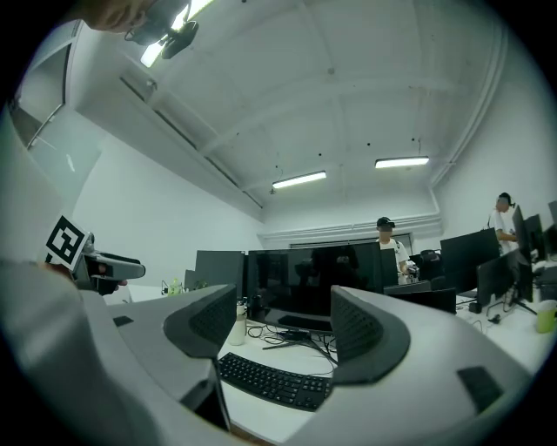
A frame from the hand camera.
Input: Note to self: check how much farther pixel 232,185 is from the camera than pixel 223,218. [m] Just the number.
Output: 0.47
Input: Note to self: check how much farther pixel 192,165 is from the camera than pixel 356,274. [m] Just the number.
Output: 1.96
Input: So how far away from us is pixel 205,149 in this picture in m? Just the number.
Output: 2.45
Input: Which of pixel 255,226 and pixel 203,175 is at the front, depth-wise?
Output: pixel 203,175
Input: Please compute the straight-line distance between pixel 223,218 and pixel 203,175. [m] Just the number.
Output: 1.09
